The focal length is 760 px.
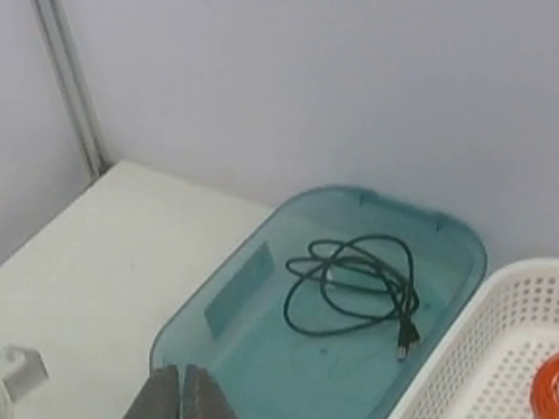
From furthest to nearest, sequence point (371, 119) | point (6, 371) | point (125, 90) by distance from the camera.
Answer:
point (125, 90) > point (371, 119) > point (6, 371)

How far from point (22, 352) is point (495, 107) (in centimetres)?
50.2

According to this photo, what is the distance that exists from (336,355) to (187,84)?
0.402 meters

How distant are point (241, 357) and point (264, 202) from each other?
0.264 m

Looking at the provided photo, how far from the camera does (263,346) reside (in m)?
0.863

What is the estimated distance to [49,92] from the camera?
1.093 metres

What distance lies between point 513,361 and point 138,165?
61.7 cm

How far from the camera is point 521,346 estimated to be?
2.720ft

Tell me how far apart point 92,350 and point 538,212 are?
51.8 cm

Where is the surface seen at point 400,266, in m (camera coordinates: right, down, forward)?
(0.137, 0.068, 0.892)

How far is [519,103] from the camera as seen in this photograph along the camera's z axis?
2.488ft

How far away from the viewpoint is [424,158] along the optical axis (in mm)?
856

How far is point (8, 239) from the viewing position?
1.094m

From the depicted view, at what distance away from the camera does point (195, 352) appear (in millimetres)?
820

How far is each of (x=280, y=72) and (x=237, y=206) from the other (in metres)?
0.232

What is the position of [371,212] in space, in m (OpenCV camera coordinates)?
(0.106, 0.006, 0.918)

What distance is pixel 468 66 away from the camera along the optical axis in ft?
2.505

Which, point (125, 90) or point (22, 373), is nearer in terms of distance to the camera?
point (22, 373)

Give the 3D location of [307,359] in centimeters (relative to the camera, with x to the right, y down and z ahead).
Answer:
(3.1, 16.8, 84.3)

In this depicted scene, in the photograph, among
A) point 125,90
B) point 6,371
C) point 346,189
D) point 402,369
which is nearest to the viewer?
point 6,371

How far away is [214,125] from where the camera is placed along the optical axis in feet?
3.313

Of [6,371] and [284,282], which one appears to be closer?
[6,371]
